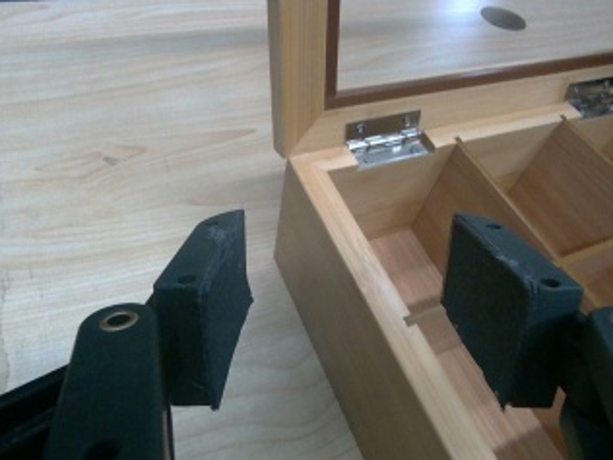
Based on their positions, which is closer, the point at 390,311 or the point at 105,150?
the point at 390,311

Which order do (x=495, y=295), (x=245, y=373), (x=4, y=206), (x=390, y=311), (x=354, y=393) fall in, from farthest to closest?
(x=4, y=206), (x=245, y=373), (x=354, y=393), (x=390, y=311), (x=495, y=295)

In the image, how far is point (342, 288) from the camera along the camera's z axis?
5.97 inches

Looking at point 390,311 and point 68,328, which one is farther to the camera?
point 68,328

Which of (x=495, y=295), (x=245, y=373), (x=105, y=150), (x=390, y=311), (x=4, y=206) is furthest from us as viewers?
(x=105, y=150)

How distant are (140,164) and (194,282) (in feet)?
0.670

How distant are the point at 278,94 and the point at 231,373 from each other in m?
0.122

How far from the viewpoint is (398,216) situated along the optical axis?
222 mm

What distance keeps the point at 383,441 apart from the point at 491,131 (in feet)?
0.478

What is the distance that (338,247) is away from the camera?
0.147 metres

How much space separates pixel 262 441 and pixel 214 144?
17.9cm

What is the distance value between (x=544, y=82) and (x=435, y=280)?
0.115 m

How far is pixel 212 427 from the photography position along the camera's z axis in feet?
0.572

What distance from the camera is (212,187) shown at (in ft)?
0.828

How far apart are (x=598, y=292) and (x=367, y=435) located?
145mm

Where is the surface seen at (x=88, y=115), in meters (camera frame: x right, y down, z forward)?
(-0.143, -0.075, 0.275)

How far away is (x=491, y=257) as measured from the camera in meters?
0.084

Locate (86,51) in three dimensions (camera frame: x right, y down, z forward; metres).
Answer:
(-0.165, -0.134, 0.315)

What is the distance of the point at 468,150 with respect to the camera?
0.189m

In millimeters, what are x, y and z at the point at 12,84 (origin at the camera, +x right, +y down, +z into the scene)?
(-198, -98, 283)

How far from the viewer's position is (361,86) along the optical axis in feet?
0.603

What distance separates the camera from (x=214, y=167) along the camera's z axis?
0.262 metres

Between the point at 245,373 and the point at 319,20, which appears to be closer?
the point at 319,20
